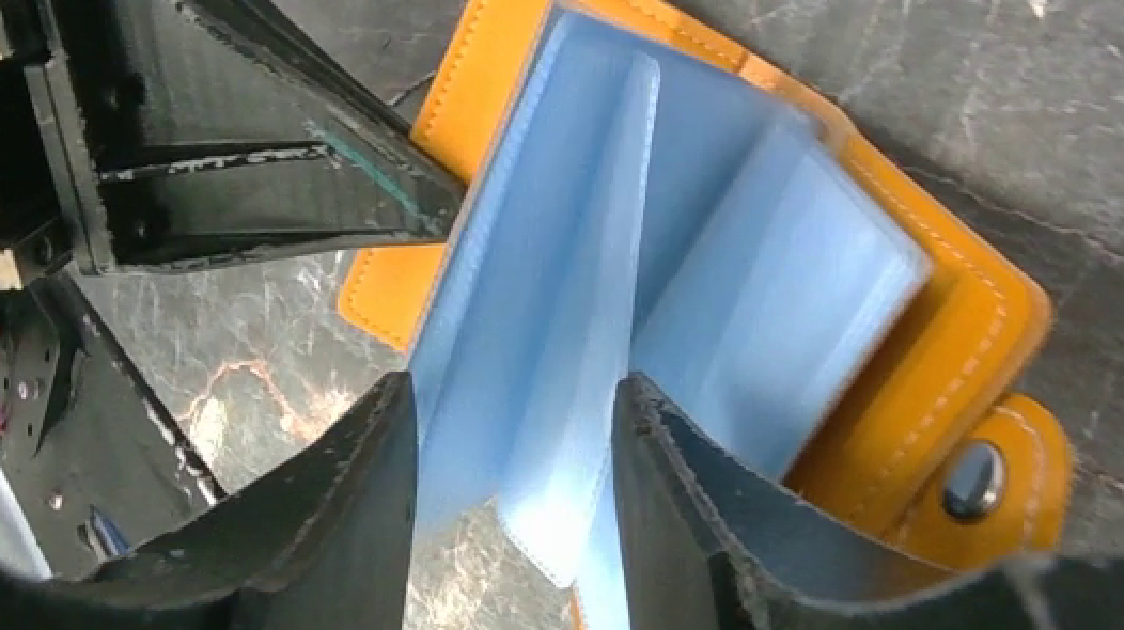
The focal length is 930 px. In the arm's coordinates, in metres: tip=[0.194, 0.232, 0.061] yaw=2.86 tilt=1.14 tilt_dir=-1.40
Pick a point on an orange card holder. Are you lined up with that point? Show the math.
Orange card holder: pixel (926, 404)
Where the gripper would land, going straight down: (556, 386)
Error right in the image ≈ 0.059 m
Error up in the image ≈ 0.000 m
Image right, in the arm's axes = (cos(yaw), sin(yaw)) = (cos(2.86), sin(2.86)) = (-0.961, 0.278)
Image up, in the arm's axes = (-sin(yaw), cos(yaw)) = (-0.278, -0.961)
Move = error right · image right + error up · image up = 0.059 · (-0.961, 0.278) + 0.000 · (-0.278, -0.961) = (-0.057, 0.016) m
Goal = tip + move = (0.194, 0.232) + (-0.057, 0.016) = (0.137, 0.248) m
Length of the move = √((-0.057)² + 0.016²) = 0.059 m
Lined up (within 0.02 m)? 0.059 ≥ 0.02, so no
